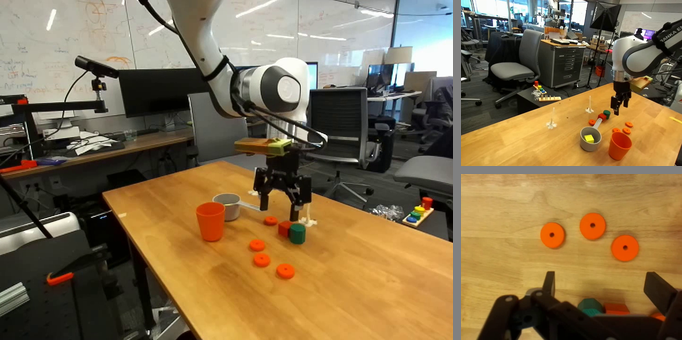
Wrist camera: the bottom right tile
Pixel column 655, row 195 is how far from the camera?
237 millimetres.
In this picture, how far from the camera is the green block @ column 590, row 305?
229 millimetres.
Quick one: pixel column 603, row 309 or pixel column 565, row 312, which is farther out from the camera?
Pixel column 603, row 309.
Say the depth of pixel column 469, row 222.
262 millimetres.
How far is pixel column 603, row 309 from the green block @ column 590, row 305?
26 millimetres.
need distance pixel column 655, row 195 to pixel column 680, row 223
53 millimetres.
Tell me how far it is between pixel column 565, row 312 and pixel column 469, row 222.
248 millimetres.
Depth of pixel column 680, row 223 from the viewer?
237 millimetres.
